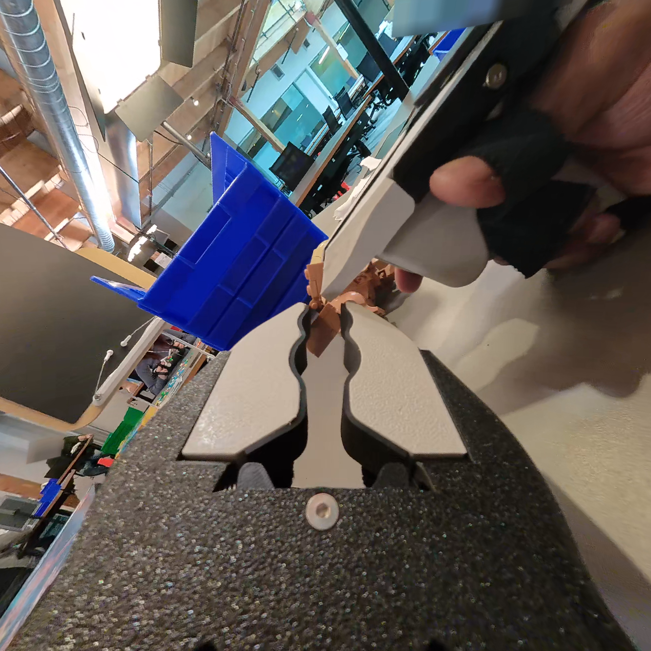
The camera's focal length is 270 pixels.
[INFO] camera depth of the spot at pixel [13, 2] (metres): 1.58
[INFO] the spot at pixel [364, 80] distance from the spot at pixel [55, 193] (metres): 5.27
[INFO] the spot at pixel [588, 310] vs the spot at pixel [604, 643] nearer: spot at pixel [604, 643]
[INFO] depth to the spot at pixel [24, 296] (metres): 0.53
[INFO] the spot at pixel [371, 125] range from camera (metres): 4.79
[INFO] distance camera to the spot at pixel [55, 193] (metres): 4.33
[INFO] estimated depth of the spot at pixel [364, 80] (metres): 4.45
